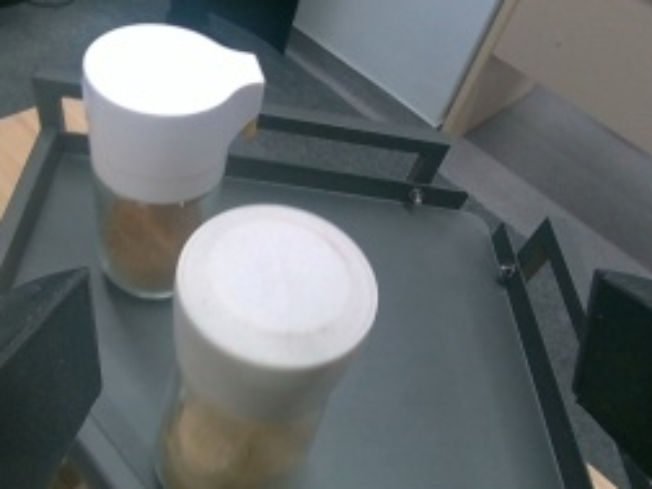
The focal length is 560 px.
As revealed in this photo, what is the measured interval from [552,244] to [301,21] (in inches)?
67.07

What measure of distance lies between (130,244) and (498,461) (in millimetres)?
221

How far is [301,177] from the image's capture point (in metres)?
0.393

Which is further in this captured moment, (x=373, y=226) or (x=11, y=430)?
(x=373, y=226)

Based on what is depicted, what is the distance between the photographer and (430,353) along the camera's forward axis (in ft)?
1.096

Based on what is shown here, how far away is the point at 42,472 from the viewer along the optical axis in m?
0.075

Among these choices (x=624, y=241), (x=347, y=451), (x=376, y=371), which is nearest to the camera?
(x=347, y=451)

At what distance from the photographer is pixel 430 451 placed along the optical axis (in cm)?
29.3

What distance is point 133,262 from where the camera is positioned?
284 millimetres

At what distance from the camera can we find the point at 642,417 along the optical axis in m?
0.086

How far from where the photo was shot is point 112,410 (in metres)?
0.264

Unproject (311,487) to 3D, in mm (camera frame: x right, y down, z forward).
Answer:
(-7, 116, 265)

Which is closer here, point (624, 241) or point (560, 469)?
point (560, 469)

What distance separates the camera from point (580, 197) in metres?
1.808

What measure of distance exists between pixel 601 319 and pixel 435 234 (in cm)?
31.0

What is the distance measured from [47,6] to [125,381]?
6.013 ft

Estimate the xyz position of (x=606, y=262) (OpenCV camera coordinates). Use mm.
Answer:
(783, 52, 1632)

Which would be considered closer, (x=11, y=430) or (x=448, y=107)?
(x=11, y=430)

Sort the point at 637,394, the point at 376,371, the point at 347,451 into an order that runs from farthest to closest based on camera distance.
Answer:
1. the point at 376,371
2. the point at 347,451
3. the point at 637,394

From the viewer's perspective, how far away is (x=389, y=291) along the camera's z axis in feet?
1.172

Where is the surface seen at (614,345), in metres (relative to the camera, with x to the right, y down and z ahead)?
(0.046, 0.016, 0.093)

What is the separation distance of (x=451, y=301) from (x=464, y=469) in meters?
0.109

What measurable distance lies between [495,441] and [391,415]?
59 millimetres
